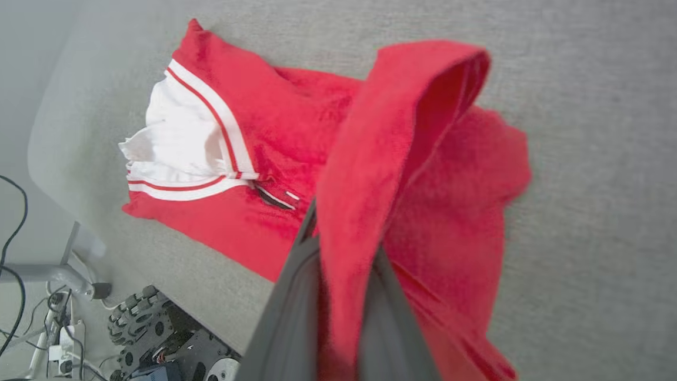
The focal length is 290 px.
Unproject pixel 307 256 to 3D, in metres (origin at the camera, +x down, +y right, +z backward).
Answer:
(0.017, -0.008, -0.074)

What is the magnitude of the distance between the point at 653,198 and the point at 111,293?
1147 mm

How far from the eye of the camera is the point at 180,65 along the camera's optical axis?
254 mm

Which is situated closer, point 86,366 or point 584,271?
point 584,271

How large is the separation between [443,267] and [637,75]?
5.38 inches

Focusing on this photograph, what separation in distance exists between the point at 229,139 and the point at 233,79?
5.2cm

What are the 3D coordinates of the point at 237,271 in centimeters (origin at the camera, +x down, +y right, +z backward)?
(6.3, -7.8, -22.5)

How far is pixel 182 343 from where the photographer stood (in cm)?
53.0

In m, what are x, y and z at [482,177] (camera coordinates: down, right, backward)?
(-0.007, 0.075, -0.151)

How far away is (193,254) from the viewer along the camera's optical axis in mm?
249

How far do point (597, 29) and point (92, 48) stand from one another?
0.588 meters

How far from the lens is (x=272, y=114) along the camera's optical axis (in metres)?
0.202

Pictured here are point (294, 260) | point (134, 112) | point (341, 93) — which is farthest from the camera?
point (134, 112)

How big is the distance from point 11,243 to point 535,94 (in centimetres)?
119.8

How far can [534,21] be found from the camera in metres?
0.160

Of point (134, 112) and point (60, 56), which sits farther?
point (60, 56)

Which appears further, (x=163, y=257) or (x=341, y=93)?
(x=163, y=257)

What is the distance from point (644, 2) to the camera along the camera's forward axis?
0.141m

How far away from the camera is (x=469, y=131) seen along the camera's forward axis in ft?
0.509

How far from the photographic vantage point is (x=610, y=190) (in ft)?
0.444

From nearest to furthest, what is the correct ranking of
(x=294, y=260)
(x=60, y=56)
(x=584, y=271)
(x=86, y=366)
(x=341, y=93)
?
1. (x=294, y=260)
2. (x=584, y=271)
3. (x=341, y=93)
4. (x=60, y=56)
5. (x=86, y=366)

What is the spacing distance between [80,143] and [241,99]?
0.998 ft

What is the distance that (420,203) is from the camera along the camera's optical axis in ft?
0.506
